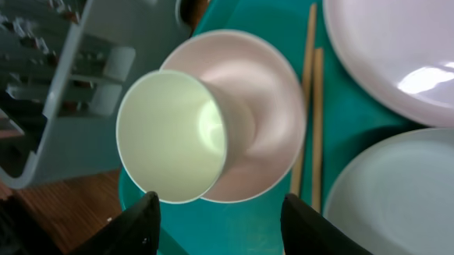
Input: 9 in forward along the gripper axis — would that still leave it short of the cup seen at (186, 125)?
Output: No
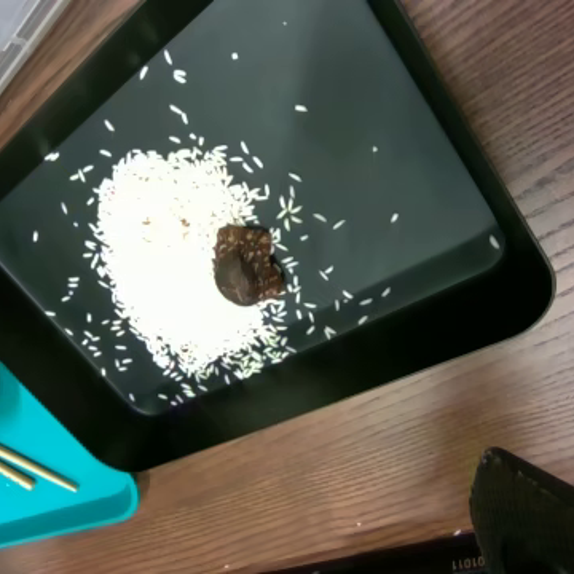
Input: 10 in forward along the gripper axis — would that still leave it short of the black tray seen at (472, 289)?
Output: No
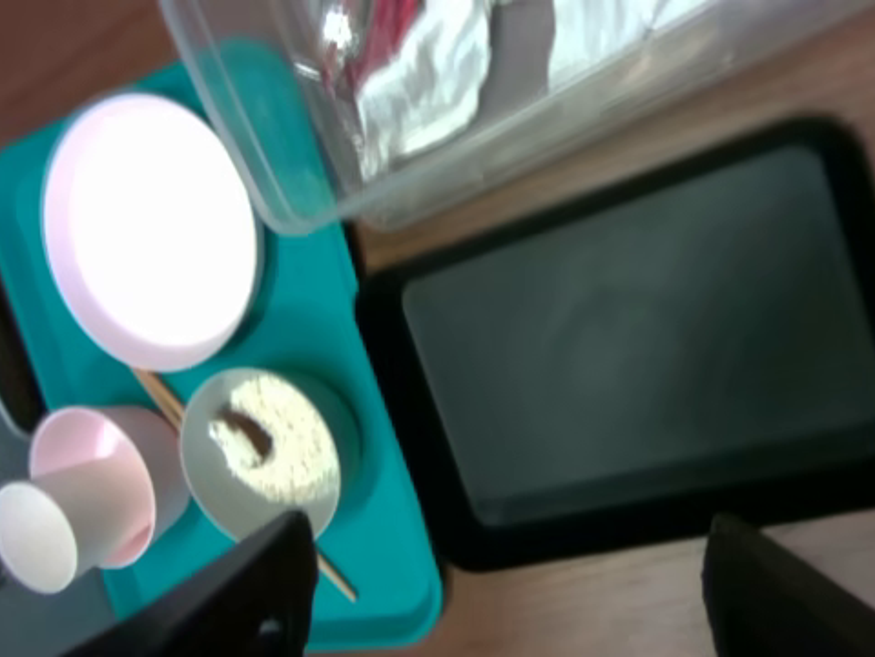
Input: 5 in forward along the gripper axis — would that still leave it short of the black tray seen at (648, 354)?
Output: Yes
